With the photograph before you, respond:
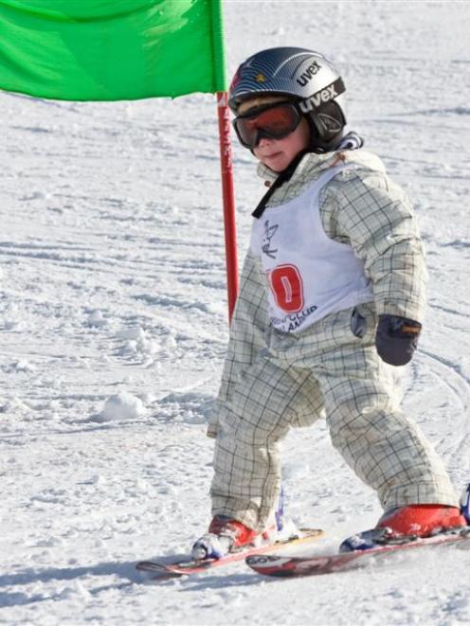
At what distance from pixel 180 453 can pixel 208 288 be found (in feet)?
17.5

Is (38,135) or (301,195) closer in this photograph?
(301,195)

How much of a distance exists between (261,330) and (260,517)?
0.54 metres

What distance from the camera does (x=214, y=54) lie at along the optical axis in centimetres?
1091

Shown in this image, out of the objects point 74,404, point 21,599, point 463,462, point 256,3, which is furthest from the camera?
point 256,3

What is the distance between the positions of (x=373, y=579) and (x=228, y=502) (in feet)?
2.96

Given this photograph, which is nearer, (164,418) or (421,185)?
(164,418)

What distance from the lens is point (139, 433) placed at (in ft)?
36.0

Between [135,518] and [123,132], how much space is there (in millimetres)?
15644

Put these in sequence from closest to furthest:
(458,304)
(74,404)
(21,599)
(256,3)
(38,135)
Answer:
1. (21,599)
2. (74,404)
3. (458,304)
4. (38,135)
5. (256,3)

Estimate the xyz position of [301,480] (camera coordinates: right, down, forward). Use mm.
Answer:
(227, 569, 9594)

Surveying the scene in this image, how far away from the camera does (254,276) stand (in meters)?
8.19

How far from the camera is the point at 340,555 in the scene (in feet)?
23.6

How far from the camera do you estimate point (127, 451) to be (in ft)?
34.4

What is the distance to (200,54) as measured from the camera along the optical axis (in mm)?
10898

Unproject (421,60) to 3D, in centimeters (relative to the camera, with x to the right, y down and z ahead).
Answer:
(186, -253, 2823)

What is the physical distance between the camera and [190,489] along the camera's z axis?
9.42 m

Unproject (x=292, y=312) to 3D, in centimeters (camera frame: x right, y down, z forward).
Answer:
(16, 0, 772)

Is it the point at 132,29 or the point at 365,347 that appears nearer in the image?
the point at 365,347

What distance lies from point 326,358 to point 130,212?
1172cm

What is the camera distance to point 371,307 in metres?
7.57

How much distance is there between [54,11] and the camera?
438 inches

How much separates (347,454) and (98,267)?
9219 mm
